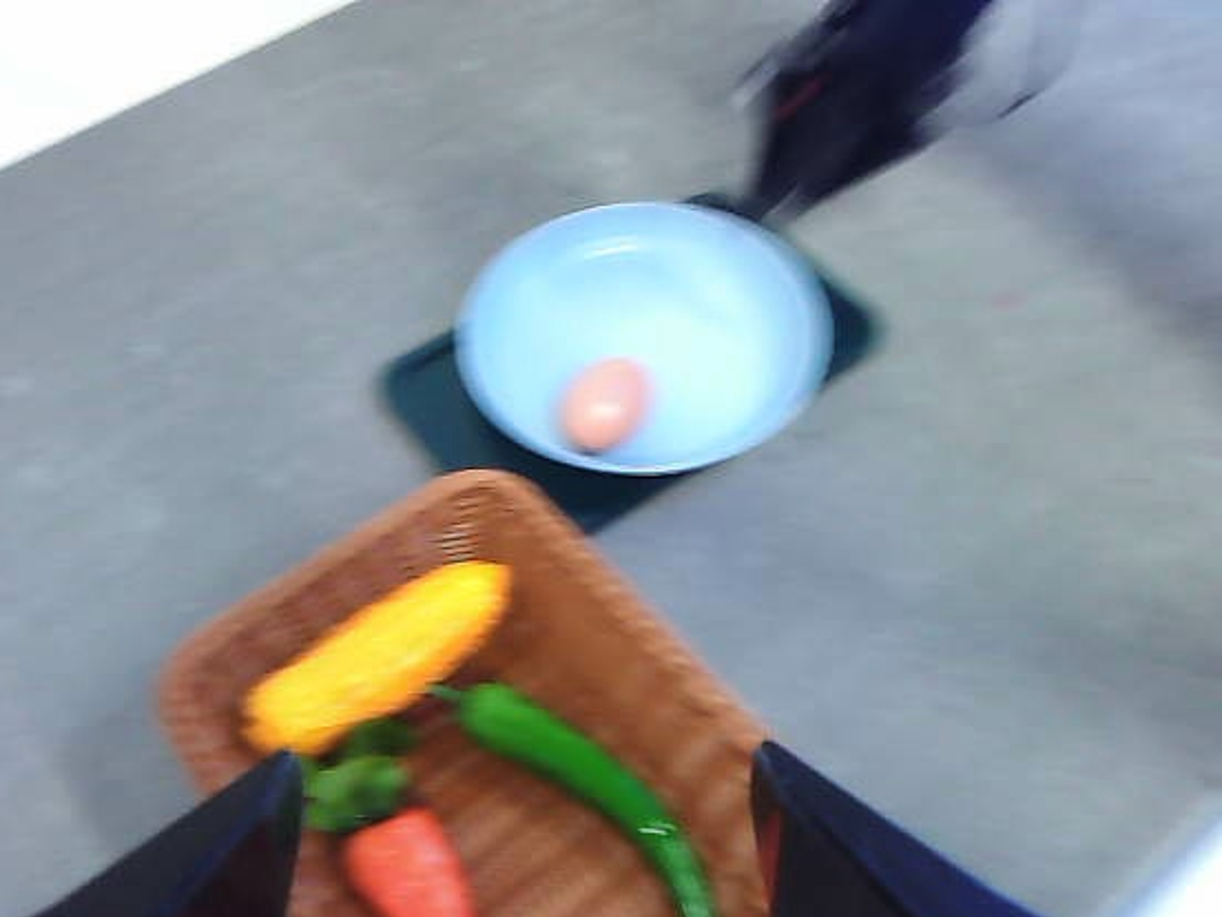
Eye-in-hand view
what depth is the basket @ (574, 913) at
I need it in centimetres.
~43.2 centimetres.
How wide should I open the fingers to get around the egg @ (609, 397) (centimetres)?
~5.7 centimetres.
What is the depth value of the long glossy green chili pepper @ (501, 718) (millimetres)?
~445 millimetres.
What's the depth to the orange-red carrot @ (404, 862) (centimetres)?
~40.9 centimetres.
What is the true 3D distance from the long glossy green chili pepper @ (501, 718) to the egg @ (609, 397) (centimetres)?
~19.9 centimetres.
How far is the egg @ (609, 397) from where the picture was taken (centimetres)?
~55.5 centimetres.
